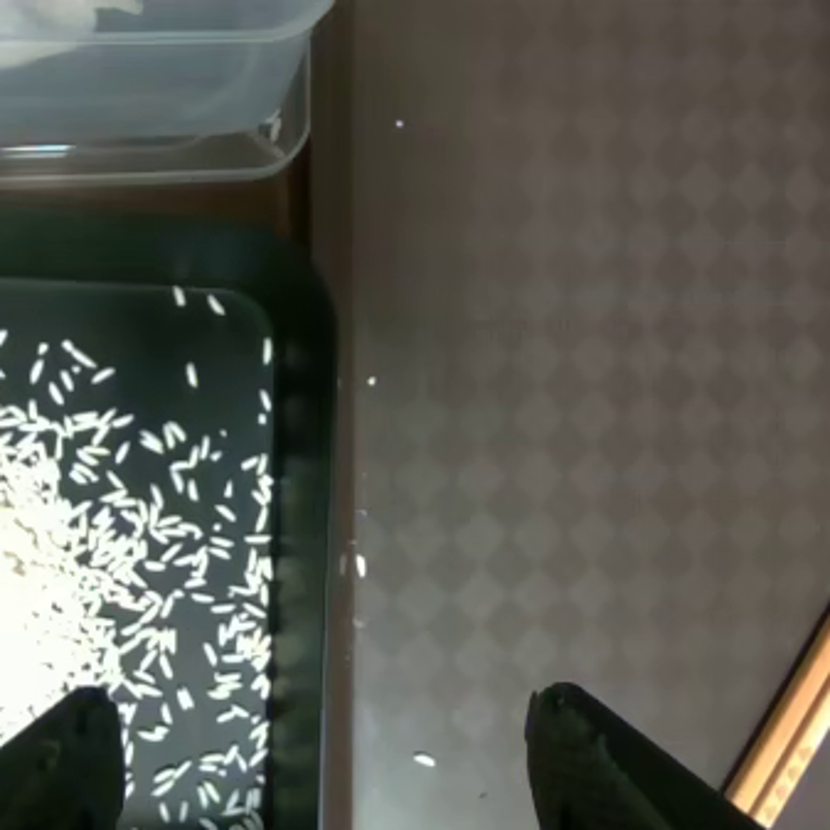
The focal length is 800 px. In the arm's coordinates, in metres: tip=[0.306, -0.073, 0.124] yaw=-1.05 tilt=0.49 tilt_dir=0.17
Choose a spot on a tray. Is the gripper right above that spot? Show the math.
Tray: pixel (299, 567)
Spot straight below the gripper: (231, 564)
Gap right in the image: about 0.019 m
Gap up in the image: about -0.001 m
Image right, in the arm's axes = (cos(yaw), sin(yaw)) = (cos(-1.05), sin(-1.05)) = (0.498, -0.867)
Image up, in the arm's axes = (-sin(yaw), cos(yaw)) = (0.867, 0.498)
Move = gap right * image right + gap up * image up = 0.019 * (0.498, -0.867) + (-0.001) * (0.867, 0.498) = (0.009, -0.017) m
Goal = tip + move = (0.306, -0.073) + (0.009, -0.017) = (0.315, -0.090) m
Distance to move = sqrt(0.009^2 + (-0.017)^2) = 0.019 m
Lined up (within 0.02 m)? 0.019 < 0.02, so yes
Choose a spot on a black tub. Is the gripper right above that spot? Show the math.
Black tub: pixel (294, 493)
Spot straight below the gripper: (231, 564)
Gap right in the image: about 0.017 m
Gap up in the image: about 0.020 m
Image right, in the arm's axes = (cos(yaw), sin(yaw)) = (cos(-1.05), sin(-1.05)) = (0.498, -0.867)
Image up, in the arm's axes = (-sin(yaw), cos(yaw)) = (0.867, 0.498)
Move = gap right * image right + gap up * image up = 0.017 * (0.498, -0.867) + 0.020 * (0.867, 0.498) = (0.026, -0.005) m
Goal = tip + move = (0.306, -0.073) + (0.026, -0.005) = (0.332, -0.078) m
Distance to move = sqrt(0.026^2 + (-0.005)^2) = 0.026 m
Lined up (within 0.02 m)? 0.026 >= 0.02, so no
